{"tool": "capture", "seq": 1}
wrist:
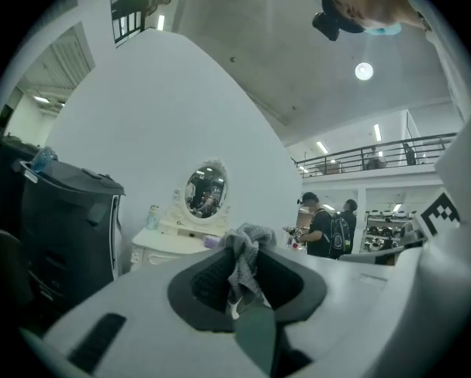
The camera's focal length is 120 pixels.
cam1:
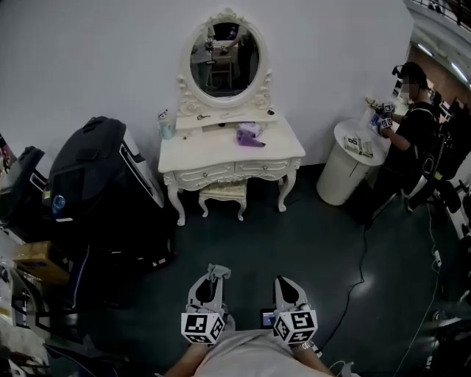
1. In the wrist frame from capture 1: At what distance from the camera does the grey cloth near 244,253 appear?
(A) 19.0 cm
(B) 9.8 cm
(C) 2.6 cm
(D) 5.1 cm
(B)
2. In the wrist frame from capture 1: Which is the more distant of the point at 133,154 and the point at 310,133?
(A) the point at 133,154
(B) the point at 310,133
(B)
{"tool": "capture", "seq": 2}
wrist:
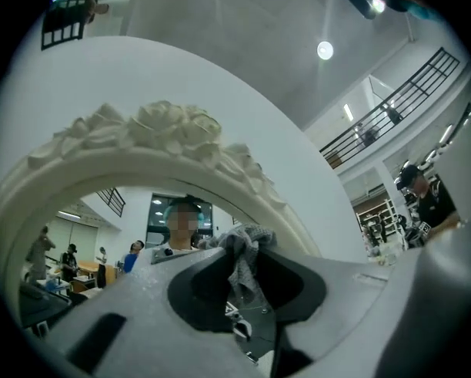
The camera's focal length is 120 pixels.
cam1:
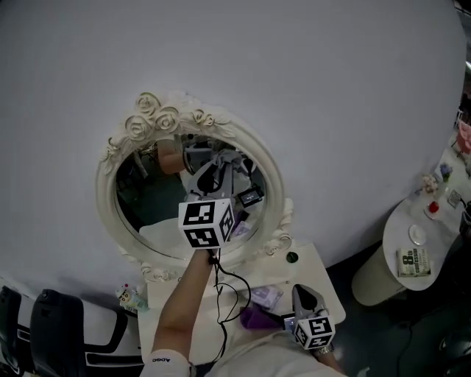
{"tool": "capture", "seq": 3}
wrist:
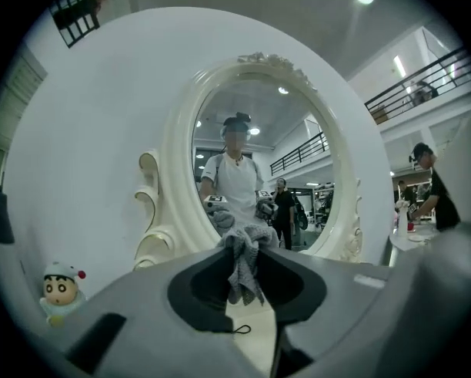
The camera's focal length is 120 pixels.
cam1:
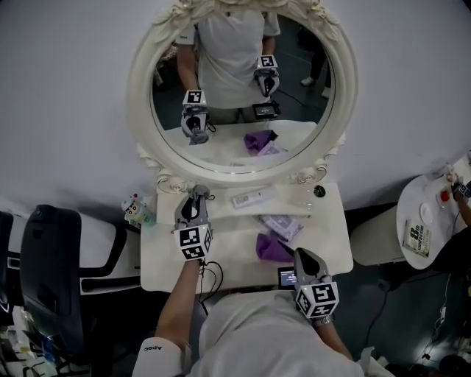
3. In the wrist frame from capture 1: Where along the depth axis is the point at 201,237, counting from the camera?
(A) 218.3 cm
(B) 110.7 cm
(B)
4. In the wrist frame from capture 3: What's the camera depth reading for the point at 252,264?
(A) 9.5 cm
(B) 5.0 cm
(A)
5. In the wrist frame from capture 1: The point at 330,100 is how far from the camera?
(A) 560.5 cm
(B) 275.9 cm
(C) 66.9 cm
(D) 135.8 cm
(B)
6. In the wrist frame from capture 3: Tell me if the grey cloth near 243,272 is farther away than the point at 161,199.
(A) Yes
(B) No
(B)
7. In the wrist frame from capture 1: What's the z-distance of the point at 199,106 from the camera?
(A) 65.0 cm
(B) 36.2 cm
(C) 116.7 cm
(C)
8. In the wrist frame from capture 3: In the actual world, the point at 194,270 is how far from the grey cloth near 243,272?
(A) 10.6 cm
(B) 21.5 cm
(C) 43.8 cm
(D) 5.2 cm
(D)
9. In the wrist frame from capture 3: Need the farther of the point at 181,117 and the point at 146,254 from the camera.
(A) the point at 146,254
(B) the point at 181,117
(B)
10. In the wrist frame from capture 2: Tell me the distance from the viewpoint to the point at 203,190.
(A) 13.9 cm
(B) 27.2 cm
(A)
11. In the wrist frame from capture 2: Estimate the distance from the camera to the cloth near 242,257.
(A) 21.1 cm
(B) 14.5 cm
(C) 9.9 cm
(C)
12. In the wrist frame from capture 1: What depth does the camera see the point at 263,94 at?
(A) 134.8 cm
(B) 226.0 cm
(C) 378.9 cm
(C)
